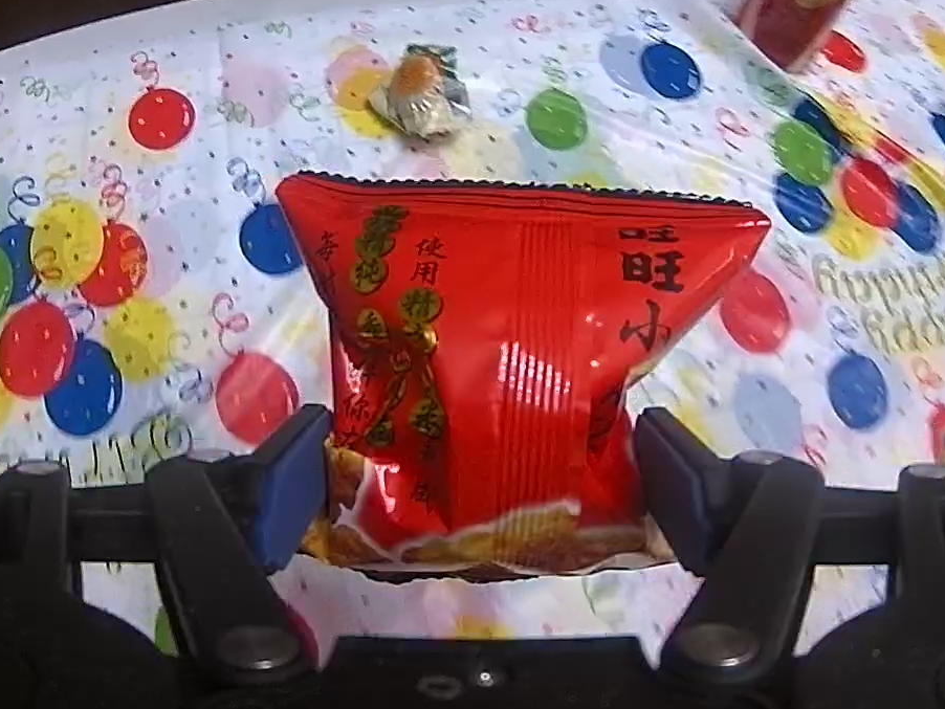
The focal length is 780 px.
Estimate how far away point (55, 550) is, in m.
0.069
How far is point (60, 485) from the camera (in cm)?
8.3
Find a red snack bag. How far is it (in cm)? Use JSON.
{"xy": [497, 318], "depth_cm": 13.4}
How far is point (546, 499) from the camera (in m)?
0.128
